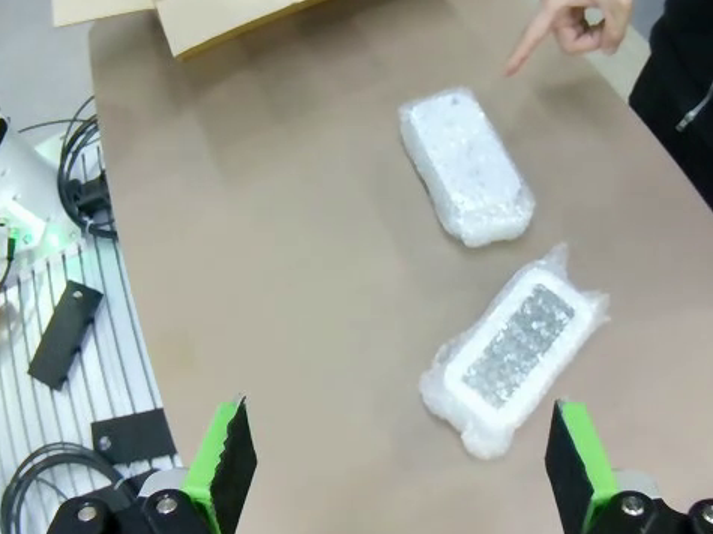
Q1. Say the depth of pixel column 379, row 170. [centimeters] Roughly is fine.
A1. 56

Q2. the depth at pixel column 403, row 479, in centimeters? Roughly is fine.
A2. 43

Q3. Between pixel column 551, row 5 and pixel column 403, row 479, how far is it, in centimeters? Roughly is fine.
A3. 43

Q4. how far away is pixel column 54, row 179 from the camera in this shot
[centimeters] Roughly is fine.
A4. 74

Q5. Out of pixel column 132, row 440 and pixel column 367, row 285, which is closer in?
A5. pixel column 367, row 285

Q6. Please give distance of pixel column 54, row 179 from pixel column 367, row 285. [centimeters] Roughly is fine.
A6. 55

Q7. Estimate the camera's range to pixel column 47, row 83. [centimeters] Roughly is fine.
A7. 199

